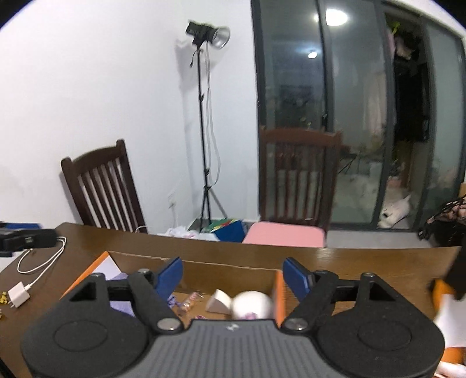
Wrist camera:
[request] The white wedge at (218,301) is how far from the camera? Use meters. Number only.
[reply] 0.315
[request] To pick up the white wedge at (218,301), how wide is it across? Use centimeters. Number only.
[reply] 3.6
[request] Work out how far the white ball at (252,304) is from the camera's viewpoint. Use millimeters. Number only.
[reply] 296
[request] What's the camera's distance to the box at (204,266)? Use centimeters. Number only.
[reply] 34.2
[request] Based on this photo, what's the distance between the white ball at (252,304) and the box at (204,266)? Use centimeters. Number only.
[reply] 10.1
